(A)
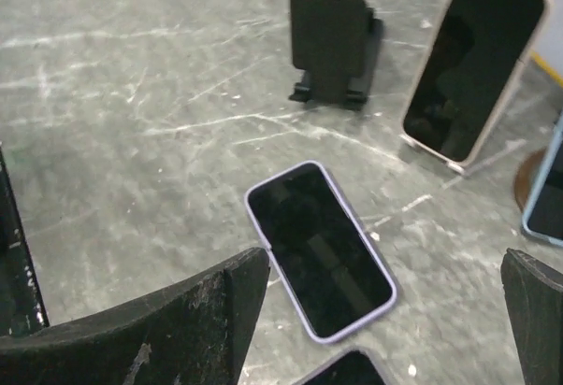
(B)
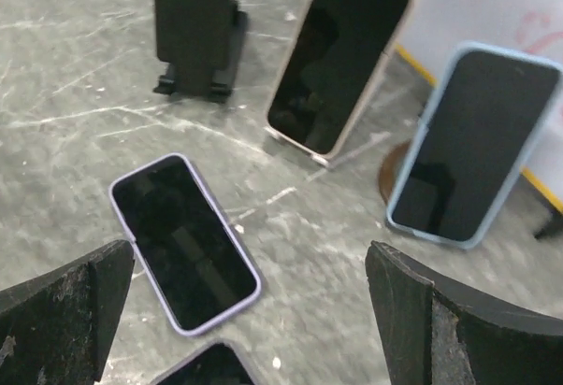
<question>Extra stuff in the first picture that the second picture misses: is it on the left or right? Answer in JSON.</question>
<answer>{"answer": "left"}</answer>
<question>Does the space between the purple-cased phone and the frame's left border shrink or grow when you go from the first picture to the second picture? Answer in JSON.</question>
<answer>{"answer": "shrink"}</answer>
